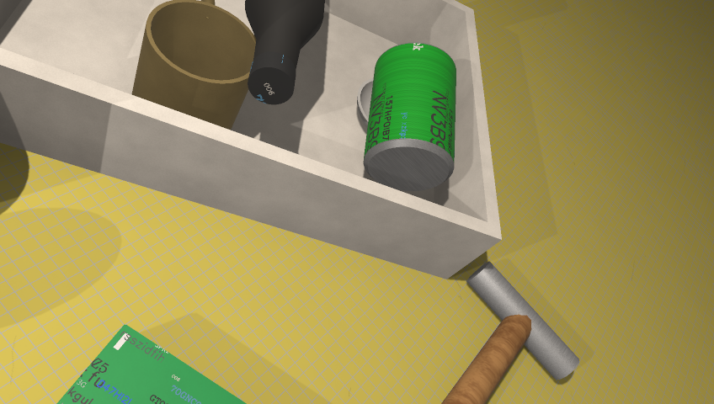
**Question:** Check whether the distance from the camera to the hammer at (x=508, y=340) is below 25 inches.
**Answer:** Yes.

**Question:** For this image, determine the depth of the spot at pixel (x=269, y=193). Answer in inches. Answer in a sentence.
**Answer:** From the lens, the spot at pixel (x=269, y=193) is about 15.0 inches away.

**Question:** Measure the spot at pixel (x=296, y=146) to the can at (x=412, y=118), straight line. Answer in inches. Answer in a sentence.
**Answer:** The distance of the spot at pixel (x=296, y=146) from the can at (x=412, y=118) is about 4.3 inches.

